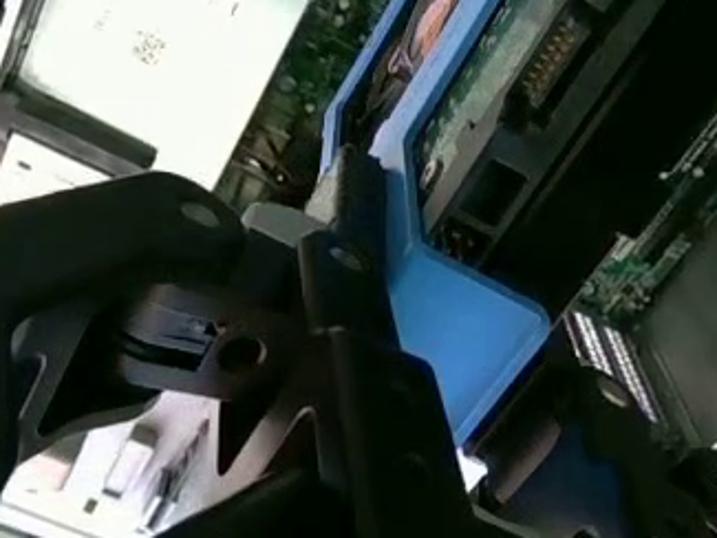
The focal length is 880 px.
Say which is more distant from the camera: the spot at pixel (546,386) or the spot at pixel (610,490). the spot at pixel (546,386)
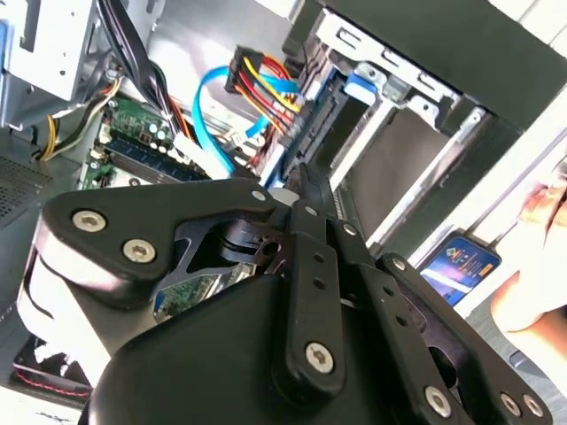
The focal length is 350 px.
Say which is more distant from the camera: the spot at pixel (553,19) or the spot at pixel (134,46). the spot at pixel (553,19)
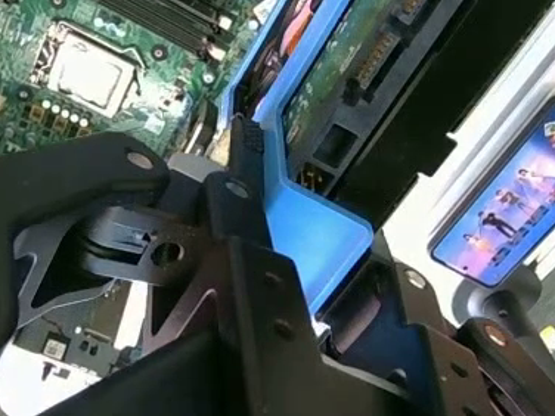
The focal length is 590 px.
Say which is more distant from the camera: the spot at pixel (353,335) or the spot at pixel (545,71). the spot at pixel (545,71)
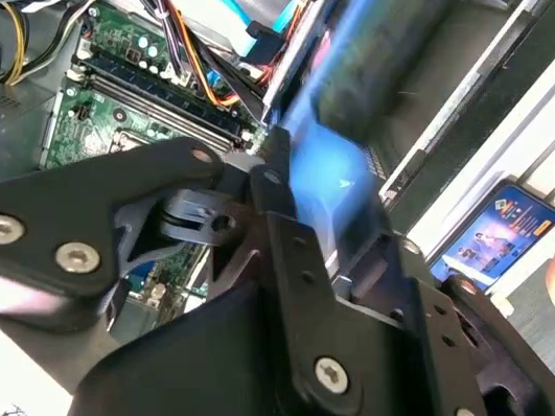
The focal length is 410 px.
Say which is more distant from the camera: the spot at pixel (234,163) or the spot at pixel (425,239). the spot at pixel (425,239)
